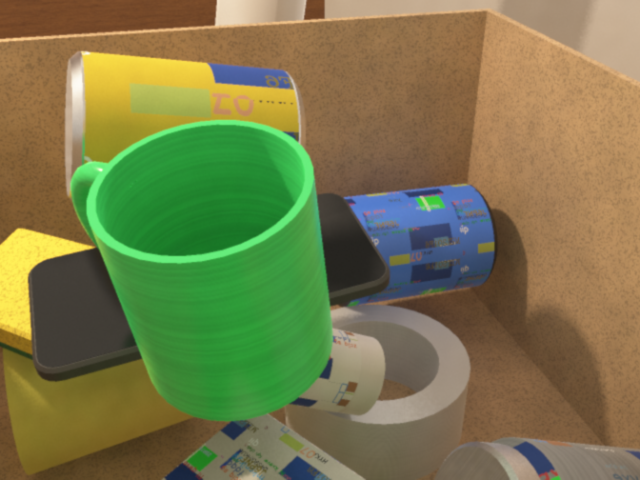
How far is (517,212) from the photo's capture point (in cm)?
52.7

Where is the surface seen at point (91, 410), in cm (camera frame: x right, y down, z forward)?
(-12.2, 9.1, 41.2)

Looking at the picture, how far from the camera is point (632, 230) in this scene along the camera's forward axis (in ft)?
1.35

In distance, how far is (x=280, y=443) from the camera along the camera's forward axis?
349mm

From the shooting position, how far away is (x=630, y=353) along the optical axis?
42.9cm

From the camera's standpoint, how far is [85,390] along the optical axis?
1.345 ft

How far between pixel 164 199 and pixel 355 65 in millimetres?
254

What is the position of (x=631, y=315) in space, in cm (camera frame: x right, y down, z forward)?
(17.6, 4.3, 42.3)

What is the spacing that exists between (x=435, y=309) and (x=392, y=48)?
20.3 centimetres

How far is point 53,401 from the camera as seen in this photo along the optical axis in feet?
1.32

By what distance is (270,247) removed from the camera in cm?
24.2

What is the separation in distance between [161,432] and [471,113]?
31.4 centimetres

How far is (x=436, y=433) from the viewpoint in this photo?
0.43m

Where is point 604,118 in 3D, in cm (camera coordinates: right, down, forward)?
(15.9, -6.8, 42.1)

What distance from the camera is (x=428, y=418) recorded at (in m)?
0.42

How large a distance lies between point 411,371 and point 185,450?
0.504ft
